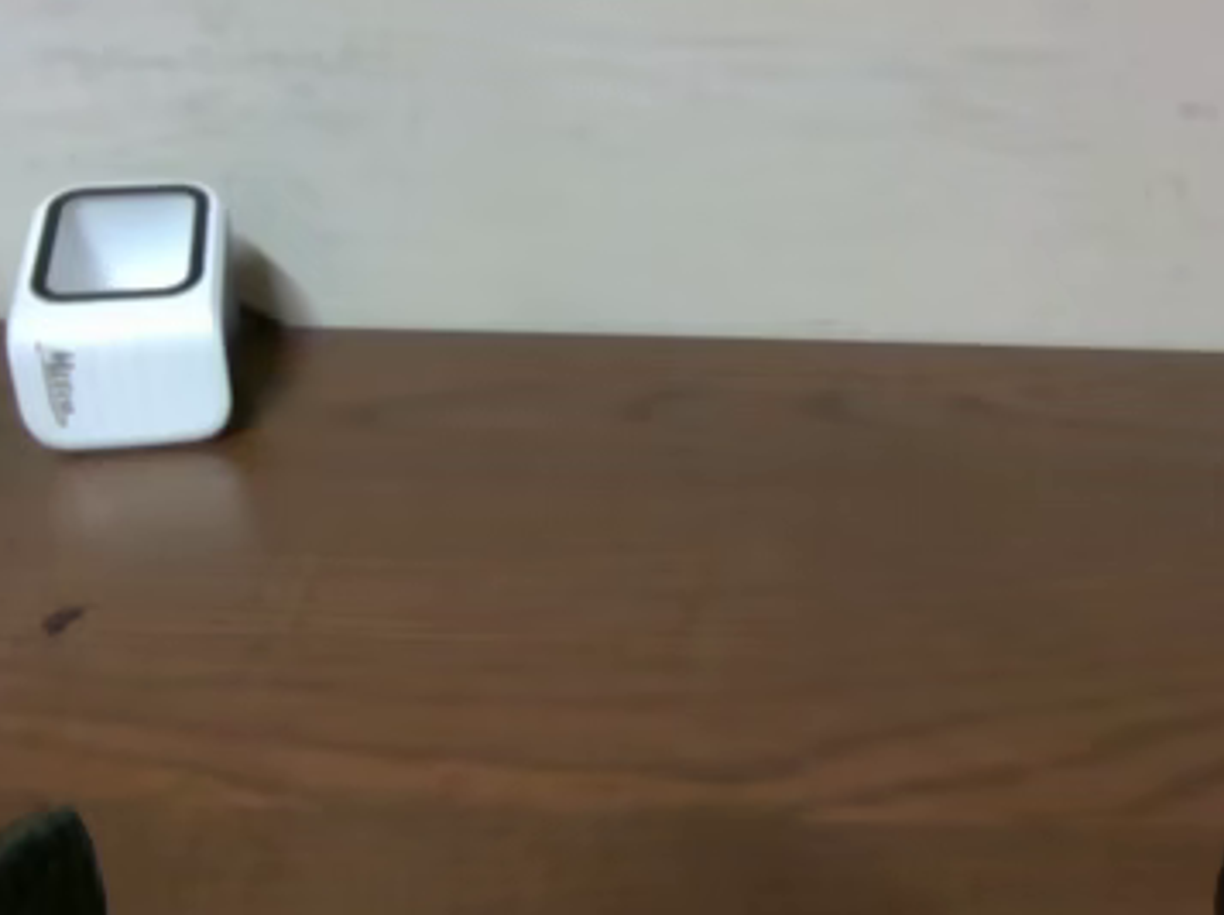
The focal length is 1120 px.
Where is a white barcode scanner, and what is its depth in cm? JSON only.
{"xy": [121, 296], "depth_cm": 47.7}
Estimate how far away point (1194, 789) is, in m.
0.326
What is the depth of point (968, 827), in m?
0.313
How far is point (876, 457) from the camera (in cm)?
49.6
